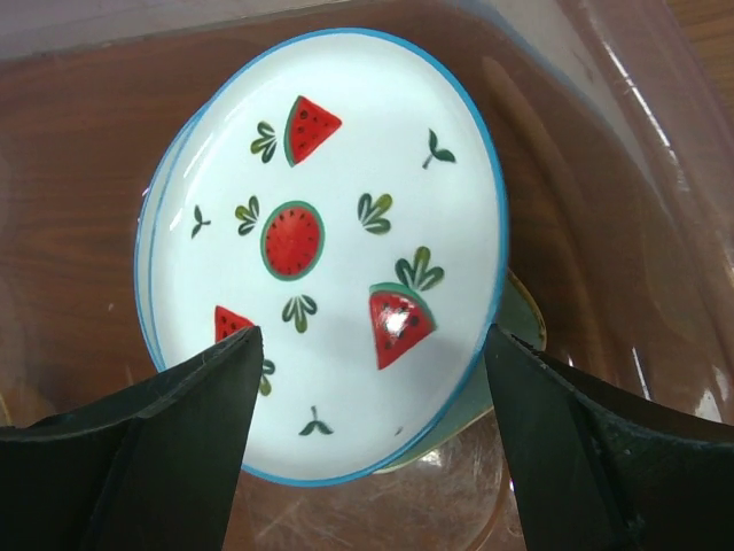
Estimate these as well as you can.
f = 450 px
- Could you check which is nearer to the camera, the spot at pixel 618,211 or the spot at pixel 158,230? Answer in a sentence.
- The nearer to the camera, of the spot at pixel 618,211 and the spot at pixel 158,230, is the spot at pixel 618,211.
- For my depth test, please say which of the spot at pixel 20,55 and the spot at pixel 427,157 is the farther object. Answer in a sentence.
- From the camera's viewpoint, the farther of the spot at pixel 20,55 and the spot at pixel 427,157 is the spot at pixel 20,55.
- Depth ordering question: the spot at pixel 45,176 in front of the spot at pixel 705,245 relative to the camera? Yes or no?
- No
